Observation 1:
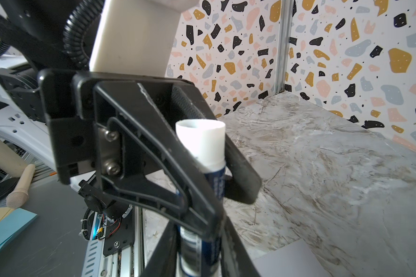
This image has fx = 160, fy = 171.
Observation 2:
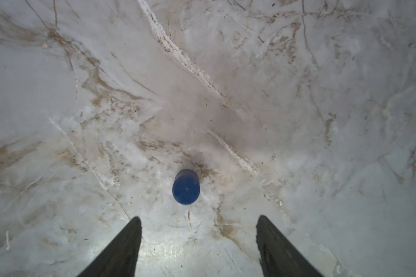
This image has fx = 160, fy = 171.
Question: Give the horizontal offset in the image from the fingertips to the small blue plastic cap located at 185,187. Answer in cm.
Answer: 1.1cm to the left

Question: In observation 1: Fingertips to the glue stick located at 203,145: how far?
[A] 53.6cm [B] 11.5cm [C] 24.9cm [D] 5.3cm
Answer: D

